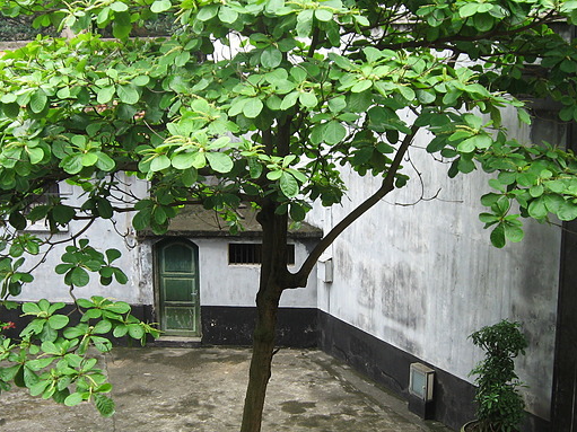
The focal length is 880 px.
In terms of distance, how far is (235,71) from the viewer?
261 inches

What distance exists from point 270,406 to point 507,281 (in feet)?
14.2

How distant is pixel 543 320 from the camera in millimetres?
10500

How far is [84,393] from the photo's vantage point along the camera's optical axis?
6.33 metres

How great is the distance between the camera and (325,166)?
9.19 metres

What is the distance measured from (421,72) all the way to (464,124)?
20.1 inches

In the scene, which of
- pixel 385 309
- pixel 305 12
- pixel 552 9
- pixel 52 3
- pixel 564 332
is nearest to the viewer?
pixel 305 12

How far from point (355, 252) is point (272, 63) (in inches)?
339

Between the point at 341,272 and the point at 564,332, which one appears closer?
the point at 564,332

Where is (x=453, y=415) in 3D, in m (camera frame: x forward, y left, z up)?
(12.25, -2.29, -2.78)

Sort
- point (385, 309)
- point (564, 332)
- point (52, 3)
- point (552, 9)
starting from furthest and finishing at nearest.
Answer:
point (385, 309) → point (564, 332) → point (52, 3) → point (552, 9)

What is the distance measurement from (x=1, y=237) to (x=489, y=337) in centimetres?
571

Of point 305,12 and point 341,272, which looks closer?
point 305,12

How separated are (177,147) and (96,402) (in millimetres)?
2134

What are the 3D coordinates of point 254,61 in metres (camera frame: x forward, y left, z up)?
(6.46, 0.25, 1.14)

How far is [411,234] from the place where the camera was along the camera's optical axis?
13012mm

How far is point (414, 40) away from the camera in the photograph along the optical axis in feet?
27.1

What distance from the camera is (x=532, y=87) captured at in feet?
26.4

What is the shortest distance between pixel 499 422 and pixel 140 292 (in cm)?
779

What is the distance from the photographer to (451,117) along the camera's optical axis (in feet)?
22.0

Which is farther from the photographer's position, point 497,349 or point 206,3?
point 497,349

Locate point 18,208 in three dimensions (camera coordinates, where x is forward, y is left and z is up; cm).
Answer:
(719, 222, 7)

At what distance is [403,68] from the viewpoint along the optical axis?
6.46m
